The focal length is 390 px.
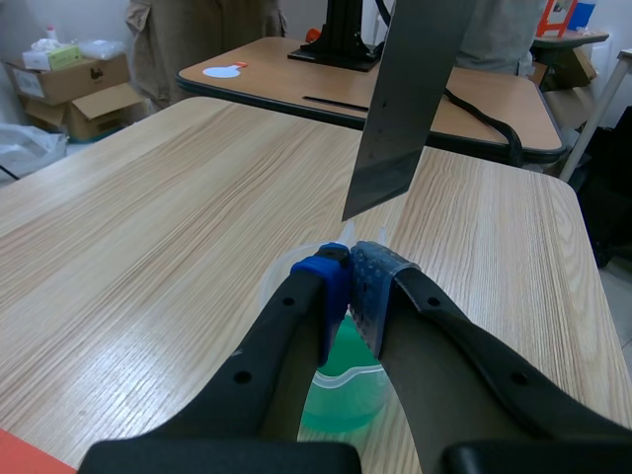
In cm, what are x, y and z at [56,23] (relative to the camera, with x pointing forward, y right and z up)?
(209.8, -143.4, 121.3)

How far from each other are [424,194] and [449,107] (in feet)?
1.006

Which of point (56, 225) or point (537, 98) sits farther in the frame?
point (537, 98)

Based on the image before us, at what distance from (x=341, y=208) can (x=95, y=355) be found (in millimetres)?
265

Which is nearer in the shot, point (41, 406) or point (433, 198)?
point (41, 406)

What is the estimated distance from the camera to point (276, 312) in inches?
3.44

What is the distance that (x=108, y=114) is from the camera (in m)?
2.096

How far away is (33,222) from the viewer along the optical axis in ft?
1.197

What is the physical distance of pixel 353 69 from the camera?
2.729 ft

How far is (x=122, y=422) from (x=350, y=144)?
1.418ft

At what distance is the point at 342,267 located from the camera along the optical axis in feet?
0.379

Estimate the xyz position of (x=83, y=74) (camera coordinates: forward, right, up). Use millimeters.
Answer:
(2014, -1238, 895)

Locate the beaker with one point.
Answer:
(346, 379)

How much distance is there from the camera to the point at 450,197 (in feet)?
1.489

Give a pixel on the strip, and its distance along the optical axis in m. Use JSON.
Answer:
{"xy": [407, 94], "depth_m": 0.193}

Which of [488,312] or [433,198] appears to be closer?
[488,312]

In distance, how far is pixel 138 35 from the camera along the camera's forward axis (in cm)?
102.0

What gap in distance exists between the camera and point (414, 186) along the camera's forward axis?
0.467 m

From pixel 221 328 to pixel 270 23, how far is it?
3.837 ft
